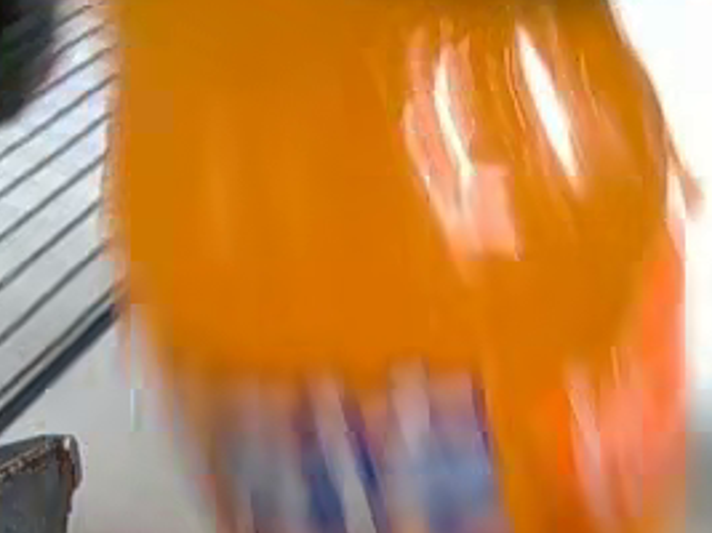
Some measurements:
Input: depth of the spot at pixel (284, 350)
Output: 0.103 m
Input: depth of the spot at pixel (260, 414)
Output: 0.106 m
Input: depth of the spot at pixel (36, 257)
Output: 0.261 m
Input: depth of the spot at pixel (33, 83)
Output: 0.312 m
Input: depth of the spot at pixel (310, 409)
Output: 0.105 m
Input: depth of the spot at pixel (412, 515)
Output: 0.108 m
